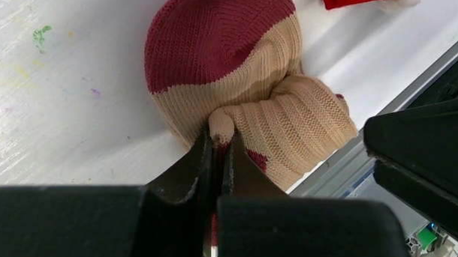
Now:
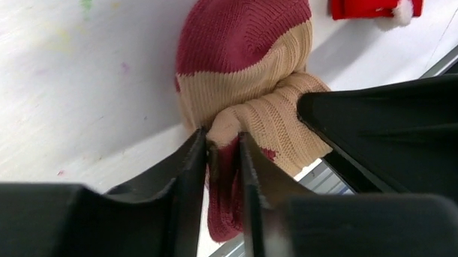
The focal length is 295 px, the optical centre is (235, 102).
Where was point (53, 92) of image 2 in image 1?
[26, 126]
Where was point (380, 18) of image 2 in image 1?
[382, 0]
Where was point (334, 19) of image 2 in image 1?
[326, 8]
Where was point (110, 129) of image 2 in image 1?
[94, 152]
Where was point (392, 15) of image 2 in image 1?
out of view
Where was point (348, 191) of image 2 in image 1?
[369, 177]
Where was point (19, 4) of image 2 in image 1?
out of view
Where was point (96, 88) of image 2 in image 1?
[69, 116]
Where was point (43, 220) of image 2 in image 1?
on the gripper
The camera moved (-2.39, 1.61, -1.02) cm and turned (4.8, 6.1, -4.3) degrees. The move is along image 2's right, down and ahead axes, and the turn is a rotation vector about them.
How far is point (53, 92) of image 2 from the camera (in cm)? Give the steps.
Match in image 1: (26, 126)
Lens distortion: small
Without the rotation = (26, 126) rotated by (-4.8, -6.1, 4.3) degrees = (-30, 136)
Parallax in x = -30 - 53 = -83 px
Pixels from centre = -30 - 235 = -265 px
Depth = (focal length * move right - pixels from centre * move ahead) / parallax = (295 * (-2.39) - (-265) * (-1.02)) / (-83) = (-705.05 - 270.3) / (-83) = -975.35 / (-83) = 11.8 cm
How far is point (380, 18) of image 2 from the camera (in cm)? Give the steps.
Match in image 1: (382, 0)
Lens distortion: small
Without the rotation = (382, 0) rotated by (-4.8, -6.1, 4.3) degrees = (348, 40)
Parallax in x = 348 - 380 = -32 px
Pixels from centre = 348 - 235 = 113 px
Depth = (focal length * move right - pixels from centre * move ahead) / parallax = (295 * (-2.39) - 113 * (-1.02)) / (-32) = (-705.05 - (-115.26)) / (-32) = -589.79 / (-32) = 18.4 cm
